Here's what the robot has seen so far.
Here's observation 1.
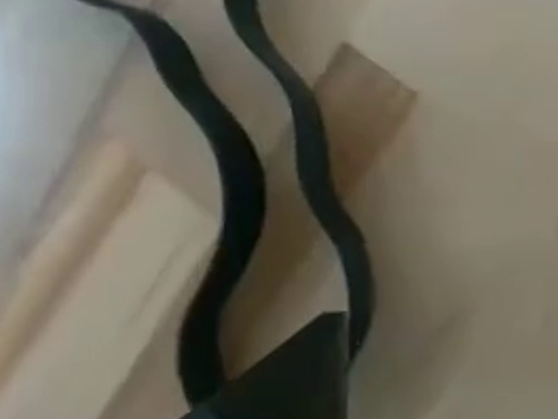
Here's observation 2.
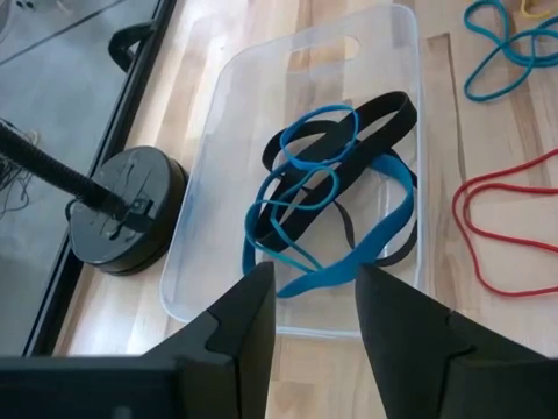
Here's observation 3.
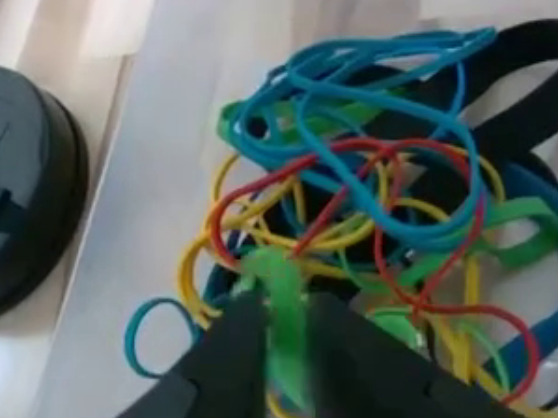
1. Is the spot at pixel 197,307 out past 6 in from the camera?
Yes.
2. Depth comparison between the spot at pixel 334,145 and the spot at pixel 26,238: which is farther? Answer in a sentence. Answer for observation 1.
Seen from the camera, of the spot at pixel 334,145 and the spot at pixel 26,238 the further one is the spot at pixel 26,238.
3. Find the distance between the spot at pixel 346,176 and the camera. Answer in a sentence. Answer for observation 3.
The camera is separated from the spot at pixel 346,176 by 7.1 in.
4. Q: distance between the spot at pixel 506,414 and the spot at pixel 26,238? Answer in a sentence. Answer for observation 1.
The distance of the spot at pixel 506,414 from the spot at pixel 26,238 is about 5.2 in.
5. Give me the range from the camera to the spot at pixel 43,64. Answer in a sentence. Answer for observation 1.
Along the camera's viewing axis, the spot at pixel 43,64 is 7.6 in out.
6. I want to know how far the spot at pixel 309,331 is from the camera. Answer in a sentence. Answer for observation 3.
From the lens, the spot at pixel 309,331 is about 4.1 in away.
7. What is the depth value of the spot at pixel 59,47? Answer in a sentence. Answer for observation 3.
From where the picture was taken, the spot at pixel 59,47 is about 12.7 in away.
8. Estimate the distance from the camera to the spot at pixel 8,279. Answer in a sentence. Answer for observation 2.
Seen from the camera, the spot at pixel 8,279 lies at a depth of 80.6 in.
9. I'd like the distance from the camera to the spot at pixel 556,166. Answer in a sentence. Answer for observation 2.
The camera is separated from the spot at pixel 556,166 by 8.5 in.
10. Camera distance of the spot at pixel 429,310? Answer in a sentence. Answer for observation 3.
The distance between the lens and the spot at pixel 429,310 is 6.7 in.
